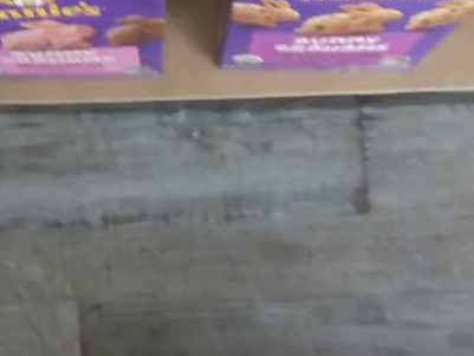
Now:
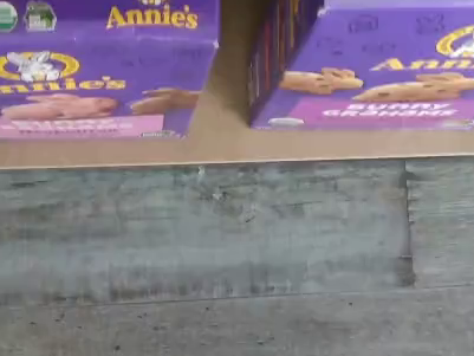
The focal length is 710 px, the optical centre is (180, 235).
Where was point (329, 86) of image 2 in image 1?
[272, 18]
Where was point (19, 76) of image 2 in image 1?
[12, 0]
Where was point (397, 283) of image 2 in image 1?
[354, 211]
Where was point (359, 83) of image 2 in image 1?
[296, 14]
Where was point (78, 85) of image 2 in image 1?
[61, 11]
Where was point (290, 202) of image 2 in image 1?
[260, 140]
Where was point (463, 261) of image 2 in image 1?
[414, 192]
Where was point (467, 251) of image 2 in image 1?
[418, 183]
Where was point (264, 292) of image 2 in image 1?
[237, 219]
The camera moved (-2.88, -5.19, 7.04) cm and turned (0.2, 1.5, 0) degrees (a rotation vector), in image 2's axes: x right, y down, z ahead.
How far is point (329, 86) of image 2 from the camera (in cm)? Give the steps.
Same point in image 1: (272, 18)
Lens distortion: small
Without the rotation = (272, 18) rotated by (-0.2, -1.5, 0) degrees = (253, 21)
Disparity in x = 253 − 329 = -76 px
Pixels from centre = 253 − 180 = 73 px
Depth = (focal length × move right − pixels from centre × move ahead) / disparity = (710 × (-2.88) − 73 × 7.04) / (-76) = (-2044.8 − 513.92) / (-76) = -2558.72 / (-76) = 33.7 cm
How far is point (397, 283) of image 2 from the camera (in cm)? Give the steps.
Same point in image 1: (354, 211)
Lens distortion: small
Without the rotation = (354, 211) rotated by (-0.2, -1.5, 0) degrees = (334, 214)
Disparity in y = 214 − 283 = -69 px
Pixels from centre = 214 − 235 = -21 px
Depth = (focal length × move down − pixels from centre × move ahead) / disparity = (710 × (-5.19) − (-21) × 7.04) / (-69) = (-3684.9 − (-147.84)) / (-69) = -3537.06 / (-69) = 51.3 cm
